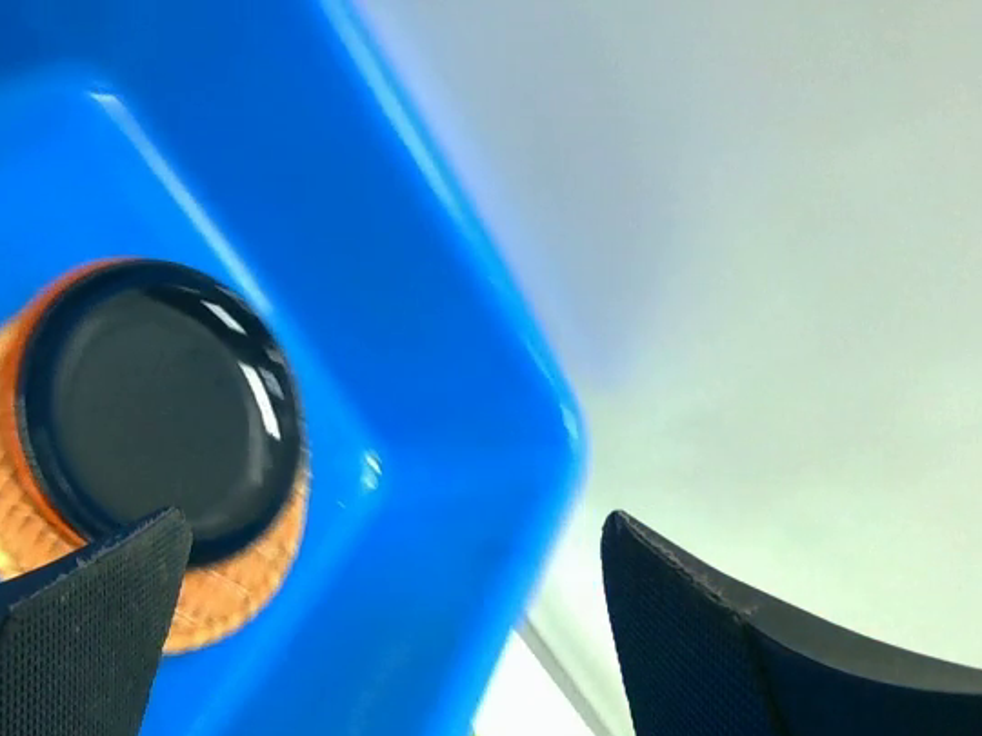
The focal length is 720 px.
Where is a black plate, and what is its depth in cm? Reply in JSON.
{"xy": [157, 398], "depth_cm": 33.3}
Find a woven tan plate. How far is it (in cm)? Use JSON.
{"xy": [20, 535], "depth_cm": 28.3}
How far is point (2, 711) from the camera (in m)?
0.083
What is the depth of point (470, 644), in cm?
32.6
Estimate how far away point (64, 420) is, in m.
0.296
